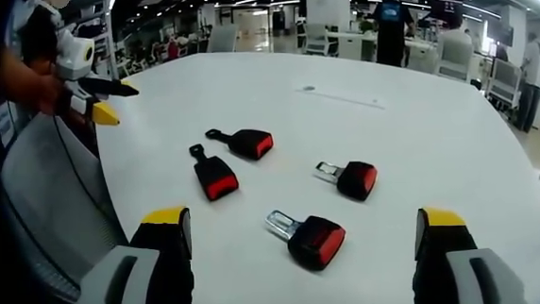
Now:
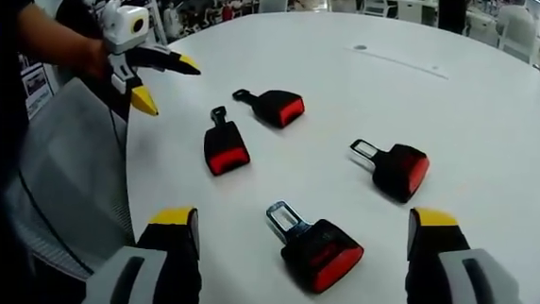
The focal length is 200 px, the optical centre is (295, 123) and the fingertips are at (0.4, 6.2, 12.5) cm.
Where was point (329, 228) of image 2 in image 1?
[318, 220]
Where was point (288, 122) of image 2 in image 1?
[262, 154]
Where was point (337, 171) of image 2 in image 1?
[308, 186]
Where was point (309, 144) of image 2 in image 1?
[282, 170]
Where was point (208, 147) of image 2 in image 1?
[202, 178]
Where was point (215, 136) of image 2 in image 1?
[203, 169]
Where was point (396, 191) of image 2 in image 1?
[356, 193]
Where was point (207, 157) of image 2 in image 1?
[203, 186]
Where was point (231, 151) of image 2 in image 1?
[223, 179]
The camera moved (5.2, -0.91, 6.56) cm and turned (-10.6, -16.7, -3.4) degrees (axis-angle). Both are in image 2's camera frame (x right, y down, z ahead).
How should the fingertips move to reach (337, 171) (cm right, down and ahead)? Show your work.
In image 1: (308, 186)
Lens distortion: small
With the camera's turn undone = (308, 186) rotated by (10.6, 16.7, 3.4) degrees = (365, 152)
Disparity in x = 365 - 337 = 28 px
Pixels from centre = 365 - 295 = 70 px
Depth = (focal length * move right - pixels from centre * move ahead) / disparity = (200 * 5.2 - 70 * 6.56) / 28 = (1040 - 459.2) / 28 = 580.8 / 28 = 20.7 cm
Right of the camera: about 4.5 cm
Down from the camera: about 5.1 cm
Offset = (right, down, depth) - fingertips = (4.5, 5.1, 20.7) - (0.4, 6.2, 12.5) = (4.1, -1.1, 8.2) cm
Between the fingers? no
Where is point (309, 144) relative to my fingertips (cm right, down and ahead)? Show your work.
In image 1: (282, 170)
Lens distortion: small
With the camera's turn undone = (282, 170) rotated by (10.6, 16.7, 3.4) degrees = (339, 133)
Disparity in x = 339 - 309 = 30 px
Pixels from centre = 339 - 295 = 44 px
Depth = (focal length * move right - pixels from centre * move ahead) / disparity = (200 * 5.2 - 44 * 6.56) / 30 = (1040 - 288.64) / 30 = 751.36 / 30 = 25.0 cm
Right of the camera = (x - centre x) * depth / focal length = (309 - 295) * 25.0 / 200 = 1.8 cm
Down from the camera = (y - centre y) * depth / focal length = (144 - 123) * 25.0 / 200 = 2.6 cm
Offset = (right, down, depth) - fingertips = (1.8, 2.6, 25.0) - (0.4, 6.2, 12.5) = (1.4, -3.6, 12.5) cm
Between the fingers? no
